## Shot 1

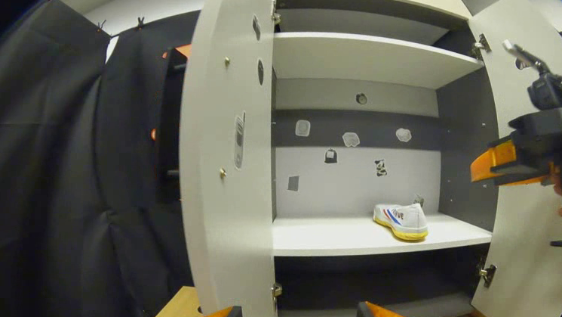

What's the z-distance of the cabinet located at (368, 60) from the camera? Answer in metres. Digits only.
0.585
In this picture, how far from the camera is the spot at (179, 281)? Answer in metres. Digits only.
0.908
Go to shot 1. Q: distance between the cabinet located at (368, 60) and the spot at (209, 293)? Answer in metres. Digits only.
0.675
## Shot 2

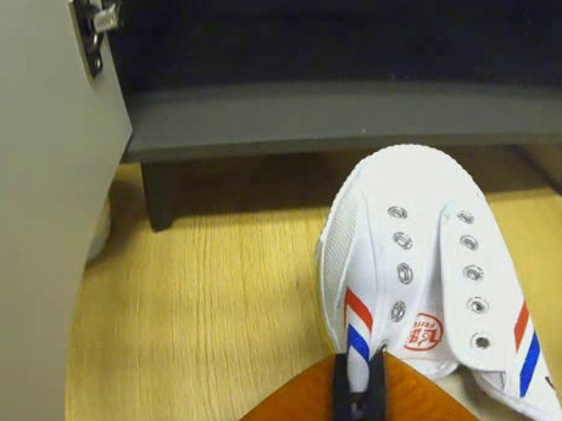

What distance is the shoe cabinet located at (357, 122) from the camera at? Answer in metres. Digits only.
0.287
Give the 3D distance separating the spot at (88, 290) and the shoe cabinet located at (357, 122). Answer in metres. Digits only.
0.285
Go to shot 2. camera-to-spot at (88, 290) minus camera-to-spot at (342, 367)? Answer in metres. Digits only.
0.195
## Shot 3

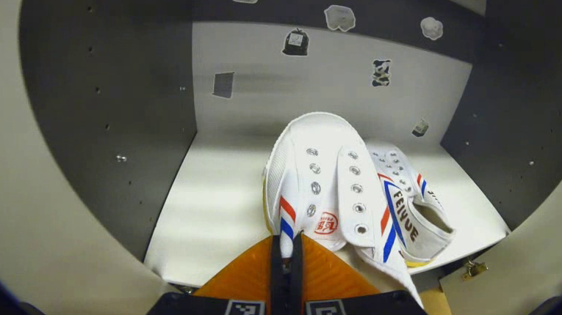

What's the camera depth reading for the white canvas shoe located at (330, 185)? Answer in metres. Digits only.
0.168
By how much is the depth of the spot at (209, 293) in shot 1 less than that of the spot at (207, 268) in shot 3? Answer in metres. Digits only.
0.071
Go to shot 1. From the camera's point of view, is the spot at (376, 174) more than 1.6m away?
No.
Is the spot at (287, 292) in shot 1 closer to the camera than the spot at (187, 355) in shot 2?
No.
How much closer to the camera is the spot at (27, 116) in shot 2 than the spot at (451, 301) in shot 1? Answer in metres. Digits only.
0.229
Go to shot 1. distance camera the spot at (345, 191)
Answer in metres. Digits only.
0.705
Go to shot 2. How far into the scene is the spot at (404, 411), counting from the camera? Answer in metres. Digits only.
0.094
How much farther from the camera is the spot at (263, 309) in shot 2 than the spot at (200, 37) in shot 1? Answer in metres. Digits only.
0.160
